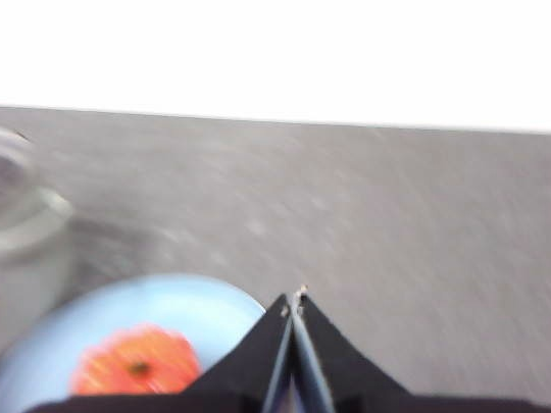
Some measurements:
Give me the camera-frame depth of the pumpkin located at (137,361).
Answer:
about 284 mm
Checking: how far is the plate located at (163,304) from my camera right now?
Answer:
about 396 mm
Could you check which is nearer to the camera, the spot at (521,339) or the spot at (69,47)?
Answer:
the spot at (521,339)
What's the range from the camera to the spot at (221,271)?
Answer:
about 445 mm
